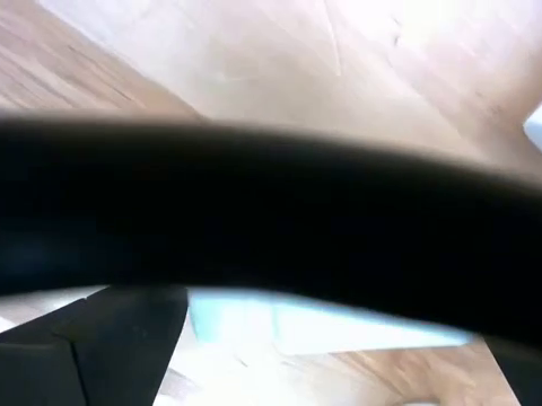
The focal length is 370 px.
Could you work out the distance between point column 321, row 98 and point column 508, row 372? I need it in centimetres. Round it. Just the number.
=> 9
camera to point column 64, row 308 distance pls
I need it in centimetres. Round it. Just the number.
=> 7
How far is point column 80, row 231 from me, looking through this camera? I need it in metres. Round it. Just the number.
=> 0.11
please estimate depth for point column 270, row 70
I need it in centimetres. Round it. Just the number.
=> 11
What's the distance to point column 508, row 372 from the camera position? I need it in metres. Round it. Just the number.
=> 0.08
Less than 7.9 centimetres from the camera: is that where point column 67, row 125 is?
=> No
